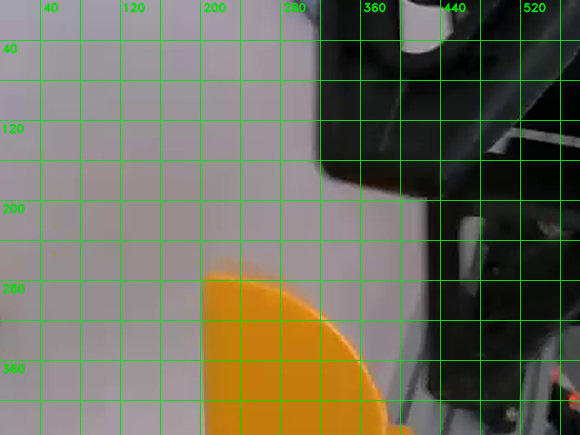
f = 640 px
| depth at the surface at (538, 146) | 0.176 m |
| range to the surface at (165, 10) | 0.408 m |
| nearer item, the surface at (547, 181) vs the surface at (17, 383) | the surface at (547, 181) |
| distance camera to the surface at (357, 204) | 0.467 m |
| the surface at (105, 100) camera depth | 0.355 m |
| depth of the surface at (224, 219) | 0.381 m |
